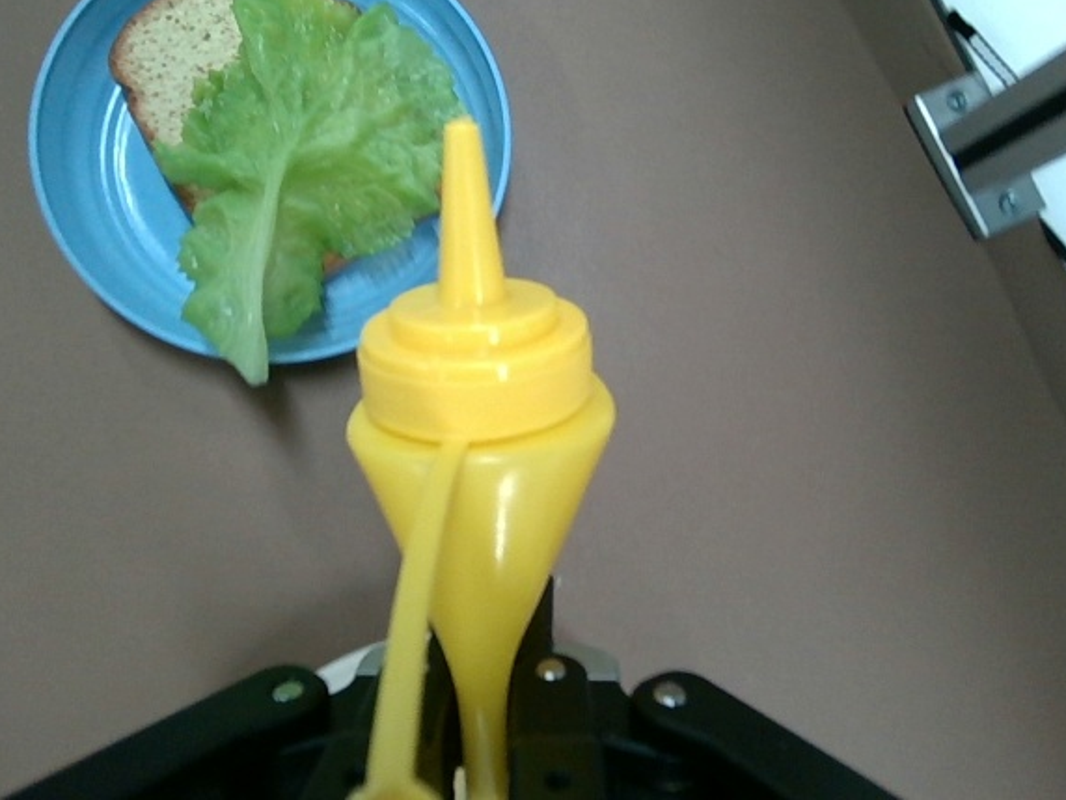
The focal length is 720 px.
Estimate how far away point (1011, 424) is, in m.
0.359
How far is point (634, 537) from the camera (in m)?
0.328
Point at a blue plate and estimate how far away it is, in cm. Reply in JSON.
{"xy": [114, 217], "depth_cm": 30.2}
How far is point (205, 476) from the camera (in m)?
0.309
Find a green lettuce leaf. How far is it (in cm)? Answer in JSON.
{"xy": [310, 148], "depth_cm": 28.5}
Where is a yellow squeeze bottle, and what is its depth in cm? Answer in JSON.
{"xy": [483, 418], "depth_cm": 11.3}
